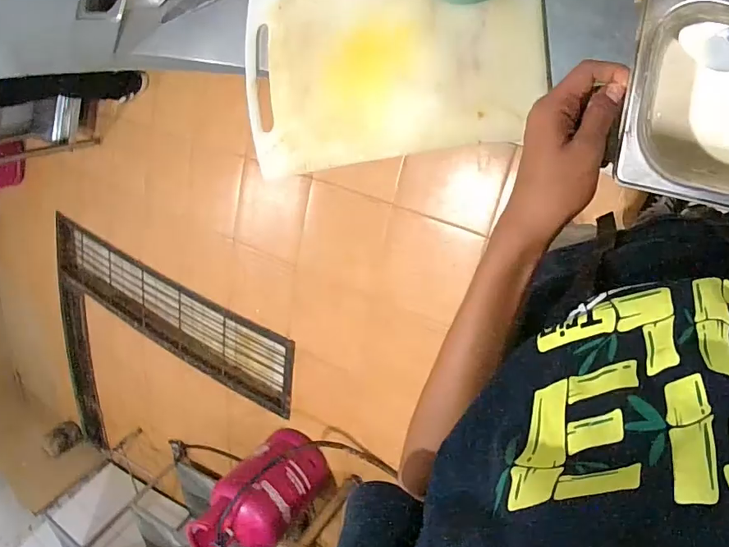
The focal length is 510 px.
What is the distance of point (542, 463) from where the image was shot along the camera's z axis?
24.3 centimetres

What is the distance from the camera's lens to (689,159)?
0.353 meters

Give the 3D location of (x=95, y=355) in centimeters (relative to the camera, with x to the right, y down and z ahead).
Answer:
(-143.0, 35.5, 230.9)

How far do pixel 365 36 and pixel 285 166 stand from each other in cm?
16.4

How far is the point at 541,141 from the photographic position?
0.324 m

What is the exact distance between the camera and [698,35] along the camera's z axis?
281 mm

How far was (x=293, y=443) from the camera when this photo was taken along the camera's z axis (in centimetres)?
173.6

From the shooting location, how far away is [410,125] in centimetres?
48.1

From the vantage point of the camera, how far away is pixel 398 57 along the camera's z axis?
0.472 meters

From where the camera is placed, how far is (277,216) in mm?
1658

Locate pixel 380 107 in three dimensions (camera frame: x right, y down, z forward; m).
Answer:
(0.007, -0.165, 0.492)

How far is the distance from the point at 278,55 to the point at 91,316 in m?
2.190

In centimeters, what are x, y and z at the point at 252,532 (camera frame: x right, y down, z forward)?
(-42.9, 80.6, 148.1)

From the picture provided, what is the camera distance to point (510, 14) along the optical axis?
16.10 inches
